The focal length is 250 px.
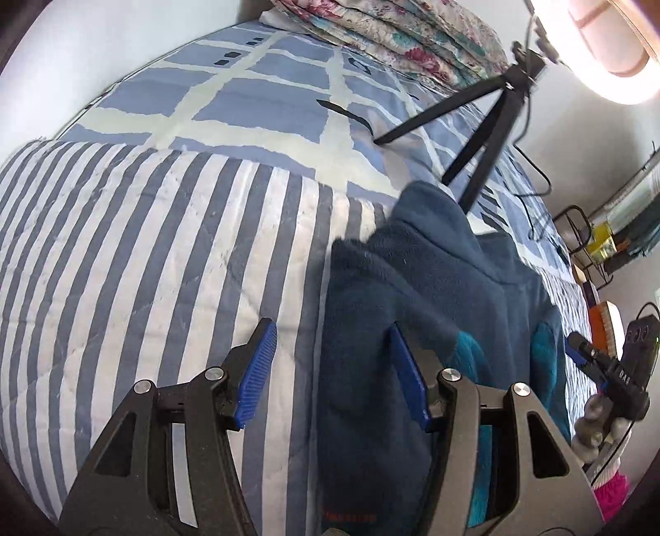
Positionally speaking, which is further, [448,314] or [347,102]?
[347,102]

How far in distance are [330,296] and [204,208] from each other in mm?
91

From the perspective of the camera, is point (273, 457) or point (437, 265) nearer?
point (273, 457)

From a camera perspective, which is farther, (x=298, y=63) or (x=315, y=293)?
(x=298, y=63)

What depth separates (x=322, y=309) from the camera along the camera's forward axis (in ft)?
0.45

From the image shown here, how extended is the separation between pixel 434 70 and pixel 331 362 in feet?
2.78

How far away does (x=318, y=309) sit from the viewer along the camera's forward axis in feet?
0.45

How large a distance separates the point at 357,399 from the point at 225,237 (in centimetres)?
10.9

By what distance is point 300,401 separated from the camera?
110 mm

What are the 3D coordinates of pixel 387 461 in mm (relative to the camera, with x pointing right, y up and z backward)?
(27, -95, -90)

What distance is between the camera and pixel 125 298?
9.6 cm

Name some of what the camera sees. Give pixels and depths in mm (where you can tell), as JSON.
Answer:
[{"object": "striped quilt", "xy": [144, 264], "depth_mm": 108}, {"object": "rack", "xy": [590, 236]}, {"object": "black tripod", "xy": [487, 128]}]

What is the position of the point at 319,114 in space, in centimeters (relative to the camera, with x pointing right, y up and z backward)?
(-1.1, 16.3, -24.6)

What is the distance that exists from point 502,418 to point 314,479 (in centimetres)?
9.4

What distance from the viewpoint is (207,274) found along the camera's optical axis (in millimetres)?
121

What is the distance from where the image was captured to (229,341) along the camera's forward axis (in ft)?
0.36

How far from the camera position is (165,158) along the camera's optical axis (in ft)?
0.46

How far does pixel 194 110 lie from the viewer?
0.19 meters
